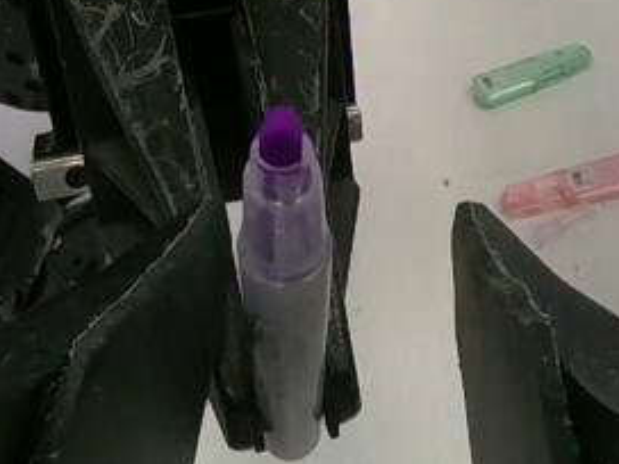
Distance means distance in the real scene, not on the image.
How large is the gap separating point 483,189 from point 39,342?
503mm

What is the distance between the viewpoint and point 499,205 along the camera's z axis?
1.843 feet

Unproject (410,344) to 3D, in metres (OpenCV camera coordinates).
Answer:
(0.059, 0.064, 0.525)

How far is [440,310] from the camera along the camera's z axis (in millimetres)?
532

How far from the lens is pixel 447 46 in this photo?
657mm

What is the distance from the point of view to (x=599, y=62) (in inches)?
23.78

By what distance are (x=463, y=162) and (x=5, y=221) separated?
285mm

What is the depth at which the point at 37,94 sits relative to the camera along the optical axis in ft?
1.028

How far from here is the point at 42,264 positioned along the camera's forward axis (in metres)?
0.547

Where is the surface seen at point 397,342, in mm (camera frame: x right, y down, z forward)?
(52, 63, 529)

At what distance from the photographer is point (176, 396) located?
117mm

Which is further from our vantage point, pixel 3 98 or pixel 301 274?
pixel 3 98

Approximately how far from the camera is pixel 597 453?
0.061m

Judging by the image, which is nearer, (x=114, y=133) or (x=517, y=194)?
(x=114, y=133)

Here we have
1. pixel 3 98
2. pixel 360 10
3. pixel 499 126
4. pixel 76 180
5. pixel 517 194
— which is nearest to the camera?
pixel 76 180

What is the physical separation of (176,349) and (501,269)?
0.042 m

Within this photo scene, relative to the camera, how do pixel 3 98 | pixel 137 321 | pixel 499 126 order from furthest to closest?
pixel 499 126 > pixel 3 98 > pixel 137 321

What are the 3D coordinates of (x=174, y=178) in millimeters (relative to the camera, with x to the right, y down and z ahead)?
(-24, -10, 163)

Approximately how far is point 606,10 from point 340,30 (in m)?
0.508

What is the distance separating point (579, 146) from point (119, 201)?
0.430m

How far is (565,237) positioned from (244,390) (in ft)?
1.366

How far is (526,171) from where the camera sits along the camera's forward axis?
57.0 cm
